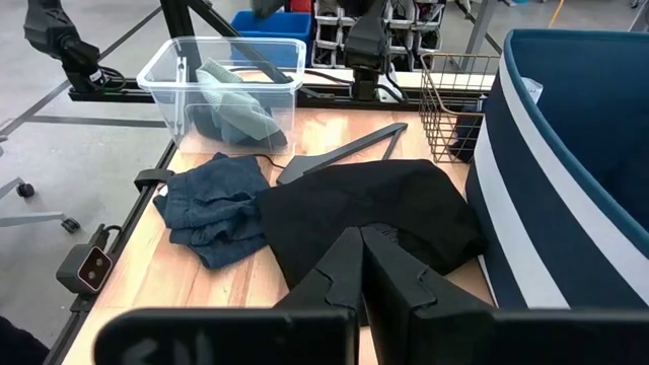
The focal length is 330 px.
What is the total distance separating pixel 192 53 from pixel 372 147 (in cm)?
39.4

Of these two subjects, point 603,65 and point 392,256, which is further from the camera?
point 603,65

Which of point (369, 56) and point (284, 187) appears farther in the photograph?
point (369, 56)

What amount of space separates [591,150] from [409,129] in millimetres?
307

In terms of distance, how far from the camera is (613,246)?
0.20m

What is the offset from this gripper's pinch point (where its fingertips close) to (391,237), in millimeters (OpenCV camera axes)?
(76, 51, 323)

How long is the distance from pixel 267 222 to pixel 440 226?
22.3 cm

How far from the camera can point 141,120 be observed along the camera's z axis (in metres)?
2.12

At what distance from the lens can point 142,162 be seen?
1830 millimetres

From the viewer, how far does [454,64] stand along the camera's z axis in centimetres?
268.2

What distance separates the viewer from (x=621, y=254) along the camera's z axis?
0.629 feet

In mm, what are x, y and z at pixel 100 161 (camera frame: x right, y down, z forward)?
(-1273, -131, 1832)

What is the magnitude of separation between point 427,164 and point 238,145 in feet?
1.09

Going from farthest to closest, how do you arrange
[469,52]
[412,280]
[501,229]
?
1. [469,52]
2. [501,229]
3. [412,280]

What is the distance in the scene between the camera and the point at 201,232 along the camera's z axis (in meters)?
0.44

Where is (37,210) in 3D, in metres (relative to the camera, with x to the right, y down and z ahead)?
(-1.402, 0.124, 1.567)

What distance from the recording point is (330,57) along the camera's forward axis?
7.694 feet

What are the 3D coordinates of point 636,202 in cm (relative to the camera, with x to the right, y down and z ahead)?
(43.5, 2.4, 45.4)

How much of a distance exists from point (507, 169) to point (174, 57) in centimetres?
59.8

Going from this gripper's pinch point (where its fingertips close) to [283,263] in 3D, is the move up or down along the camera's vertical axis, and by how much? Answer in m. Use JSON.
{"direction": "down", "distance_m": 0.074}

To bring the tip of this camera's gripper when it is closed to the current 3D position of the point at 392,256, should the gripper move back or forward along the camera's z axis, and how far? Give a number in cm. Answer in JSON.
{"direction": "back", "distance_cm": 2.8}

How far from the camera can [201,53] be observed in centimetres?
63.3

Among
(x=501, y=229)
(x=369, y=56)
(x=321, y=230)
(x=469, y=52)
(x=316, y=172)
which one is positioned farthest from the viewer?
(x=469, y=52)

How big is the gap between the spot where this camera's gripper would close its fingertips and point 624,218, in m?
0.18

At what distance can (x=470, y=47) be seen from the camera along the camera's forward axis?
2.54 m

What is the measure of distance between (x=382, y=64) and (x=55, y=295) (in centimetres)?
149.6

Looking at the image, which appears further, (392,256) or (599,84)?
(599,84)
